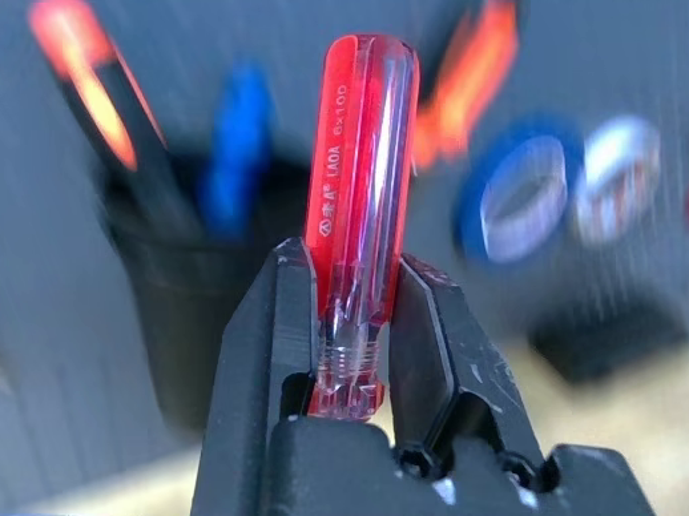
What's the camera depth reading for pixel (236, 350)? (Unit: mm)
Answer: 86 millimeters
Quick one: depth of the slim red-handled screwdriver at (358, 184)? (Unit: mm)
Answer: 119 millimeters
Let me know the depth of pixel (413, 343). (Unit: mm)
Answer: 104 millimeters
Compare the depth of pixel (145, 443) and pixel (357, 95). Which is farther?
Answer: Pixel (145, 443)
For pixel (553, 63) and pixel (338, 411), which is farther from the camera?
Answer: Pixel (553, 63)
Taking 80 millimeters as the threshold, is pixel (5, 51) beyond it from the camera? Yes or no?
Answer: Yes
